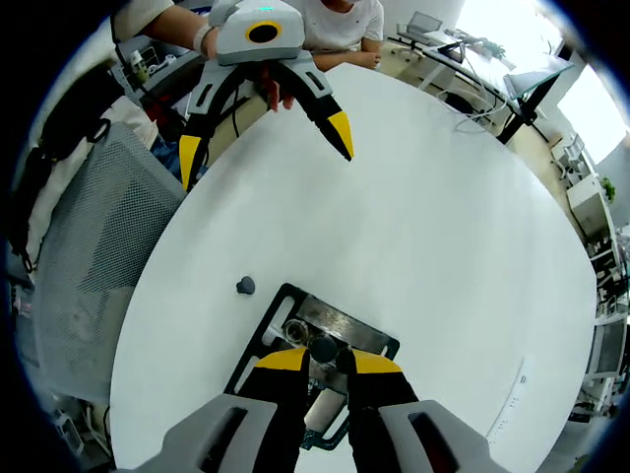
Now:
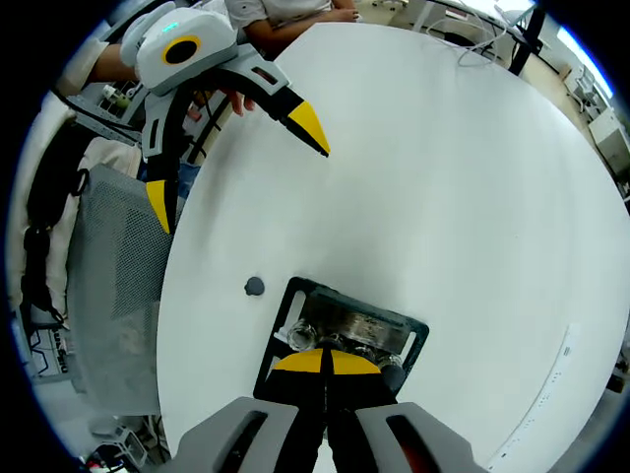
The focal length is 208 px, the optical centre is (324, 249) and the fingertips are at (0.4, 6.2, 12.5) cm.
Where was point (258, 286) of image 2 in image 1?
[251, 286]
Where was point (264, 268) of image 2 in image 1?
[257, 270]
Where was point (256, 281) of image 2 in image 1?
[249, 280]
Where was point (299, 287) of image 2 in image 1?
[289, 293]
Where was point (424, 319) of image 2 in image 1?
[396, 335]
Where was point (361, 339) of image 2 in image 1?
[349, 340]
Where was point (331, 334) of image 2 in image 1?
[321, 334]
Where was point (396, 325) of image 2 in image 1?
[378, 332]
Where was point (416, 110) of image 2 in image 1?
[414, 162]
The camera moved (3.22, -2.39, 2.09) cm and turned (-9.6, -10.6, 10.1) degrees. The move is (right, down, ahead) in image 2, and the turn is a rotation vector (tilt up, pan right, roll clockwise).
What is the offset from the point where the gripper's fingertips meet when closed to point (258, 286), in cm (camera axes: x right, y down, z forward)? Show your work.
Match in image 1: (251, 286)
Lens distortion: small
With the camera's turn undone = (251, 286) rotated by (9.6, 10.6, -10.1) degrees = (297, 258)
Parallax in x = 297 − 258 = 39 px
Pixels from centre = 297 − 324 = -27 px
Depth = (focal length × move right − pixels from centre × move ahead) / parallax = (208 × 3.22 − (-27) × 2.09) / 39 = (669.76 − (-56.43)) / 39 = 726.19 / 39 = 18.6 cm
Right of the camera ≈ -6.1 cm
Down from the camera ≈ 3.4 cm
From the fingertips = (right, down, depth) − fingertips = (-6.1, 3.4, 18.6) − (0.4, 6.2, 12.5) = (-6.5, -2.8, 6.1) cm
Would the fingertips close on that exact spot? no
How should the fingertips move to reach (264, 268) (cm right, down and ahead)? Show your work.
Match in image 1: (257, 270)
Lens distortion: small
With the camera's turn undone = (257, 270) rotated by (9.6, 10.6, -10.1) degrees = (299, 243)
Parallax in x = 299 − 264 = 35 px
Pixels from centre = 299 − 324 = -25 px
Depth = (focal length × move right − pixels from centre × move ahead) / parallax = (208 × 3.22 − (-25) × 2.09) / 35 = (669.76 − (-52.25)) / 35 = 722.01 / 35 = 20.6 cm
Right of the camera ≈ -6.1 cm
Down from the camera ≈ 1.9 cm
From the fingertips = (right, down, depth) − fingertips = (-6.1, 1.9, 20.6) − (0.4, 6.2, 12.5) = (-6.5, -4.3, 8.1) cm
Would the fingertips close on that exact spot? no
